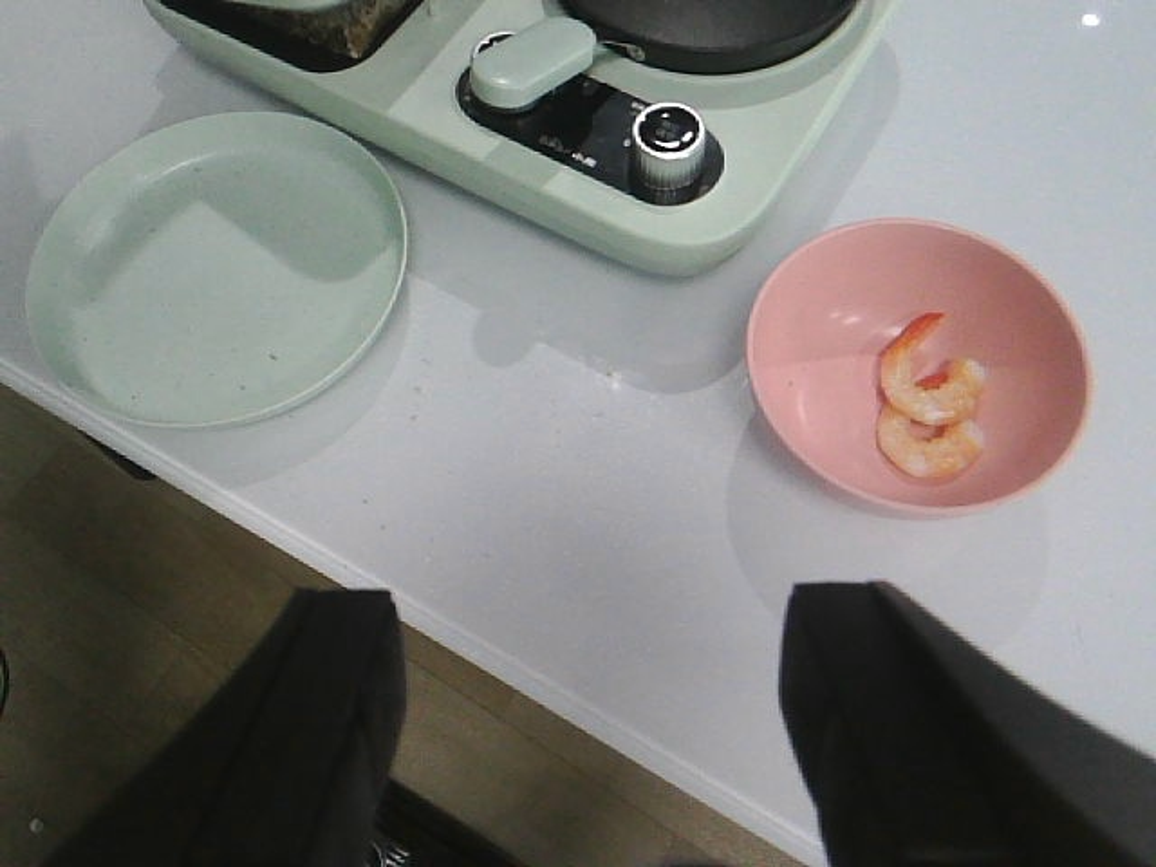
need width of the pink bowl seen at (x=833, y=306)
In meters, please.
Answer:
0.132
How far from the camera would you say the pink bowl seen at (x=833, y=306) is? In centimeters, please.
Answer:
40.3
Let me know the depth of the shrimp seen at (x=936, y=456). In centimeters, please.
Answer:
38.4
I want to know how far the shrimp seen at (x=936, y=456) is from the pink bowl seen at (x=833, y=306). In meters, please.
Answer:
0.079
